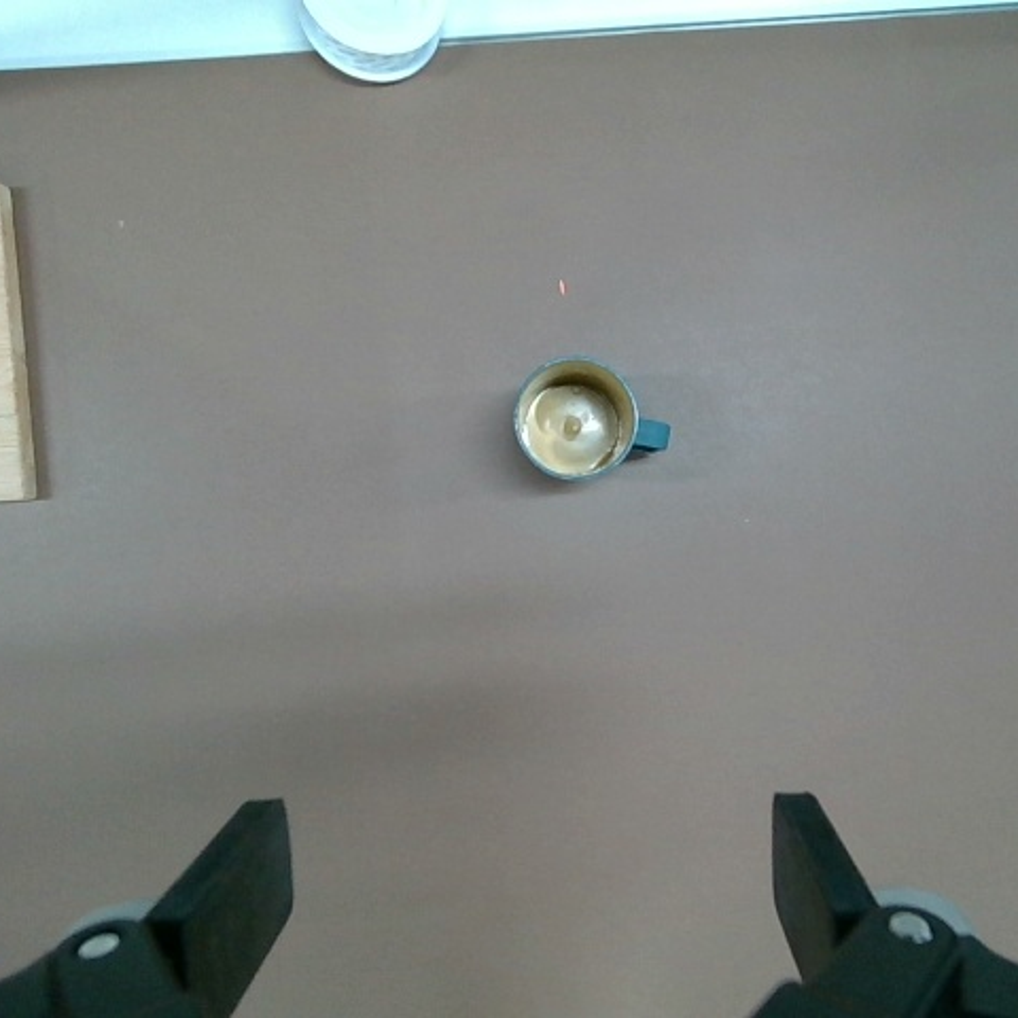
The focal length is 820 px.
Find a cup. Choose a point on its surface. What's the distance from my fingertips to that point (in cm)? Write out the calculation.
Where the fingertips would meet: pixel (532, 811), depth ≈ 16.4 cm
Cup: pixel (577, 425), depth ≈ 63.0 cm
Forward = object depth - fingertip depth = 63.0 - 16.4 = 46.6 cm
Right of the fingertips ≈ 0.4 cm
Down from the fingertips ≈ -12.6 cm
Straight-line distance = √(forward² + right² + down²) = √(46.6² + 0.4² + (-12.6)²) = 48.3 cm
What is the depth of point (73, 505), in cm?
62.9
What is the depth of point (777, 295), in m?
0.641
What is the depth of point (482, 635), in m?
0.640
